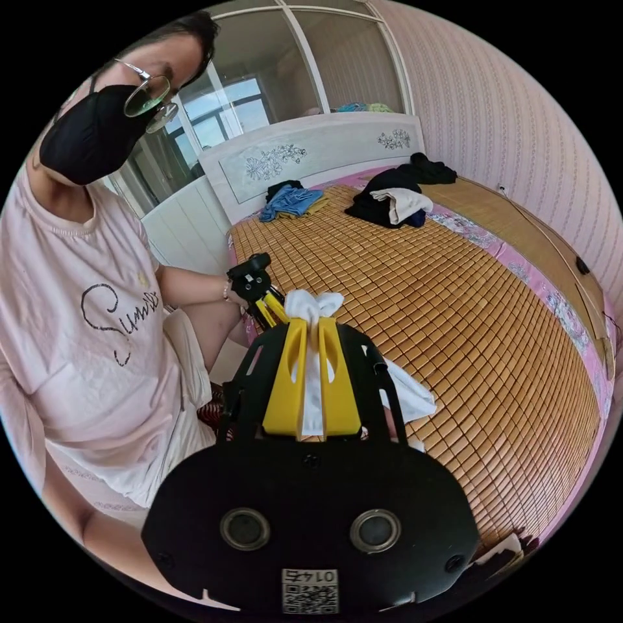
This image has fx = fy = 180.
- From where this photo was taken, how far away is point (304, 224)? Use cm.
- 73.8 centimeters.
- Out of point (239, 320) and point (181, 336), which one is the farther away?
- Point (239, 320).
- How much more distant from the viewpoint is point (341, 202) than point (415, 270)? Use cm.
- 35.2 centimeters.
